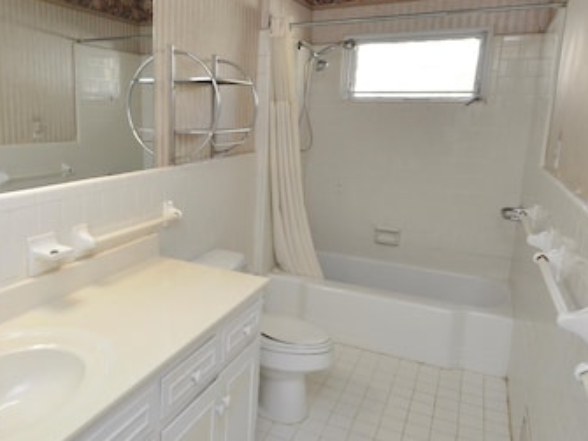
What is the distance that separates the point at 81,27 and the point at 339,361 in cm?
227

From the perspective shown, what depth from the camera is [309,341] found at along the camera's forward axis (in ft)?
7.37

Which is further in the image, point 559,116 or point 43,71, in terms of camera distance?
point 559,116

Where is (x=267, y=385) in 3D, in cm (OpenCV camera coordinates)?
(-15, 78, 233)

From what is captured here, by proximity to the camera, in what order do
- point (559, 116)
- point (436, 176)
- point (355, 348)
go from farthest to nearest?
point (436, 176), point (355, 348), point (559, 116)

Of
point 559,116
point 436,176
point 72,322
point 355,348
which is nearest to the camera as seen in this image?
point 72,322

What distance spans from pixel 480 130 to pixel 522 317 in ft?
4.56

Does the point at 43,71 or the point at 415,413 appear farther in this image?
the point at 415,413

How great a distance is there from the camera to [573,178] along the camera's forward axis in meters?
1.83

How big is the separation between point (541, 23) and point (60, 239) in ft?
10.4

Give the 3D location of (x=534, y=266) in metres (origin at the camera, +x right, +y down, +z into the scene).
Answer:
(1.04, 0.20, 2.42)

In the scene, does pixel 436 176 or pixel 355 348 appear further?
pixel 436 176

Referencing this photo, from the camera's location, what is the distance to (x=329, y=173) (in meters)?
3.91

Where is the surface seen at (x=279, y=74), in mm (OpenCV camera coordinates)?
(-106, -889, 2912)

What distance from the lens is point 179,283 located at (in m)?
1.73

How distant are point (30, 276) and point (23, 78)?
640 millimetres

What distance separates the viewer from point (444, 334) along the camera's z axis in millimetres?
2997

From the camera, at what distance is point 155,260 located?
6.45 feet

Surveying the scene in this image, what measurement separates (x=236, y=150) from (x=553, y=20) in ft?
6.29

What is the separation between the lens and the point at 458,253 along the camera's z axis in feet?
12.2

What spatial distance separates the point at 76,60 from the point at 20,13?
0.90 feet

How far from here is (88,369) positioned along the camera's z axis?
111cm

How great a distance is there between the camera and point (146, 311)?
4.80 feet
